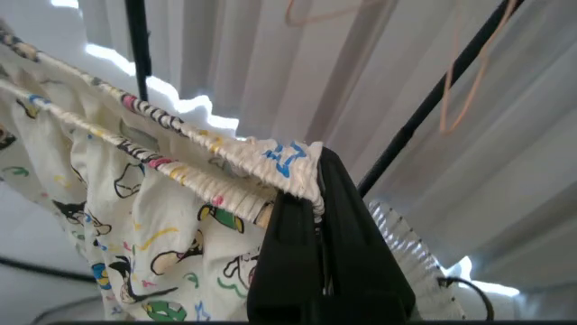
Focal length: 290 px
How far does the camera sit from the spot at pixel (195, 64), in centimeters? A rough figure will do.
Looks like 132 cm.

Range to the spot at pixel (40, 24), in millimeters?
1499 mm, roughly.

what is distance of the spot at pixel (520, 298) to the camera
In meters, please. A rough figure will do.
Approximately 1.18 m.

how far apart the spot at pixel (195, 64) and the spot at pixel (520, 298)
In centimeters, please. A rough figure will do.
171 cm

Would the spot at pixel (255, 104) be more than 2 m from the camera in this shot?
No.

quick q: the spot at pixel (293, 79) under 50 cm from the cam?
No.

